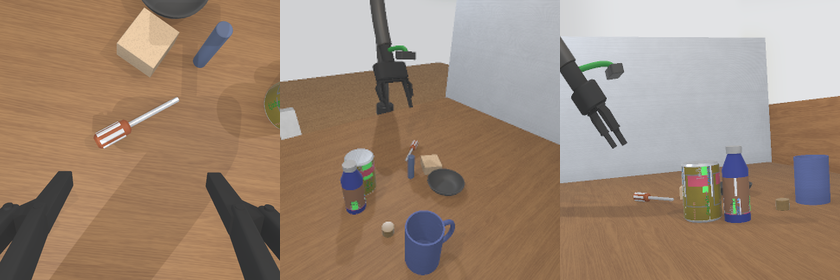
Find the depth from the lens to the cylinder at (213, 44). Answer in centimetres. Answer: ~26.9 cm
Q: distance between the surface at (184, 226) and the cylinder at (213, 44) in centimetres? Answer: ~22.7 cm
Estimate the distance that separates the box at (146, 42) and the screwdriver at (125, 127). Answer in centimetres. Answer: ~11.1 cm
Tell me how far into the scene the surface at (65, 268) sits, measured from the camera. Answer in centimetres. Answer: ~27.9 cm
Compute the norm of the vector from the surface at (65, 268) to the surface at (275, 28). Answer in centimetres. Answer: ~44.2 cm
